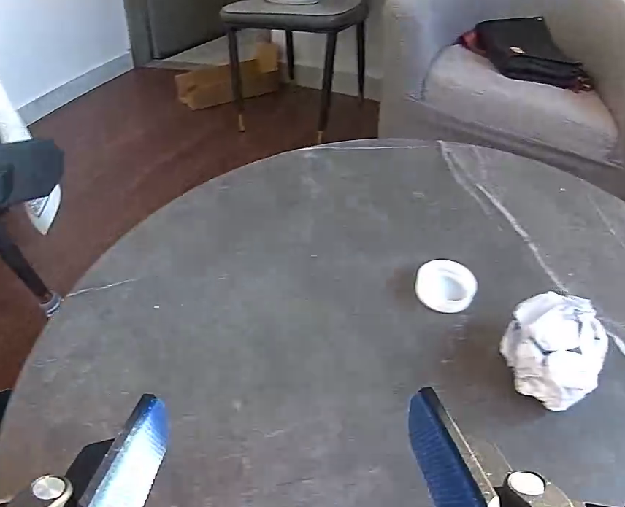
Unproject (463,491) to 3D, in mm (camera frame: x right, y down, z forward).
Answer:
(29, 44, 72)

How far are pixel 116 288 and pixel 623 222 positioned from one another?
364 millimetres

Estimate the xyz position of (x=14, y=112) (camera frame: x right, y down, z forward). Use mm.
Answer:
(-429, -213, 524)

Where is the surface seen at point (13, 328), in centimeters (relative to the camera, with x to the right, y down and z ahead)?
(-67.3, 16.2, 83.9)

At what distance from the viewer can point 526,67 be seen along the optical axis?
3.181 ft

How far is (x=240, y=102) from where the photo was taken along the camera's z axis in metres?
1.446

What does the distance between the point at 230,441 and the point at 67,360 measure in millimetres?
95

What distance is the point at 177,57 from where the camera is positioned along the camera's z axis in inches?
87.81

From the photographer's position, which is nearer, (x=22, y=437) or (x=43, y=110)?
(x=22, y=437)

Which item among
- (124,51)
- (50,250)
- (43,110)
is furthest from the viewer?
(124,51)

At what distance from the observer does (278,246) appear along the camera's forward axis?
26.0 cm

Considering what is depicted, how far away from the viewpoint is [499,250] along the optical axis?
0.862 ft

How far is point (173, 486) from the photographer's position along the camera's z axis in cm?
15.4

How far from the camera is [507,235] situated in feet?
0.896

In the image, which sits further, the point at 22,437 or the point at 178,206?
the point at 178,206

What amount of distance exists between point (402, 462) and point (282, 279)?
4.58 inches

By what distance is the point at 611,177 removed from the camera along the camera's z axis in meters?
0.867

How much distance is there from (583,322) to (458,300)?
0.237 feet

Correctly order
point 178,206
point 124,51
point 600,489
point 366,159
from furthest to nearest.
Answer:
point 124,51
point 366,159
point 178,206
point 600,489

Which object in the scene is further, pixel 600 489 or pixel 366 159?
pixel 366 159

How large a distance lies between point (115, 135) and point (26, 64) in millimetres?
699

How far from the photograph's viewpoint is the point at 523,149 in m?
0.929

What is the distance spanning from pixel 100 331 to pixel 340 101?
1639 mm
